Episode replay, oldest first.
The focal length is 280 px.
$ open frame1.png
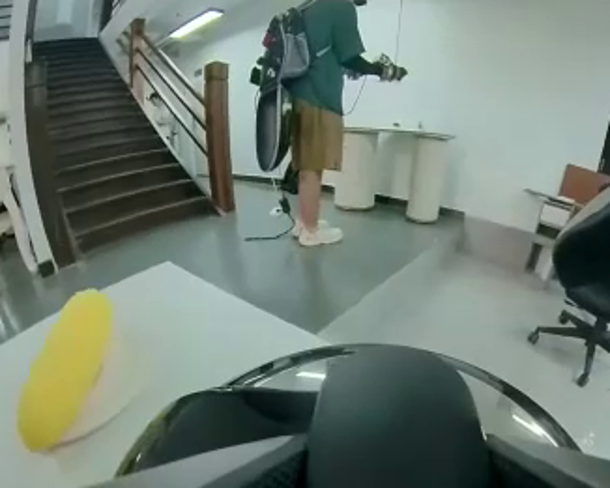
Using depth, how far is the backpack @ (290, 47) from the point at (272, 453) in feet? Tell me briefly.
Straight line: 5.8 feet.
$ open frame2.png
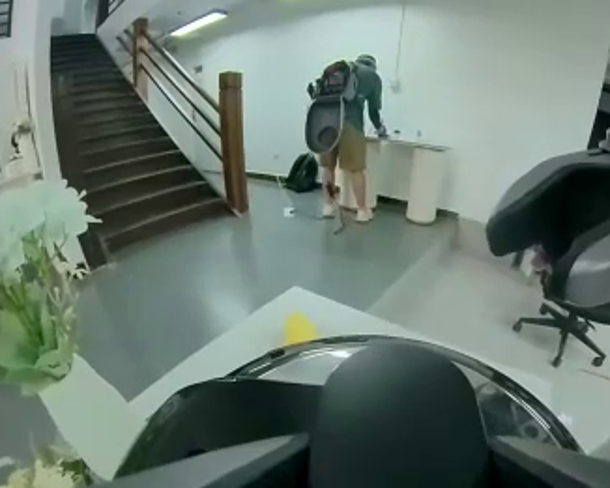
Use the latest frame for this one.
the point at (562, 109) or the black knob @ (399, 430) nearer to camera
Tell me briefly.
The black knob @ (399, 430) is closer.
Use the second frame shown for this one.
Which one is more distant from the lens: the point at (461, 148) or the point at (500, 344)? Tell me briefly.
Farther: the point at (461, 148)
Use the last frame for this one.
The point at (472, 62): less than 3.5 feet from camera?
nope
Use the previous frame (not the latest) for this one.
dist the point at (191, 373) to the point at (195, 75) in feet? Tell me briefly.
18.6 feet or so.
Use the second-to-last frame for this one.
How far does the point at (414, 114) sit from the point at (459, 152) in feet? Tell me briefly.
roughly 1.9 feet
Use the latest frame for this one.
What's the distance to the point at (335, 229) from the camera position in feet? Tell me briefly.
Around 8.1 feet.
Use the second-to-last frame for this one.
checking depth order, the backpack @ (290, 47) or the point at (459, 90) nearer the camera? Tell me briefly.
The backpack @ (290, 47), by the look of it.
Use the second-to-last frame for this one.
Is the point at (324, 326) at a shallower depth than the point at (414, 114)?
yep
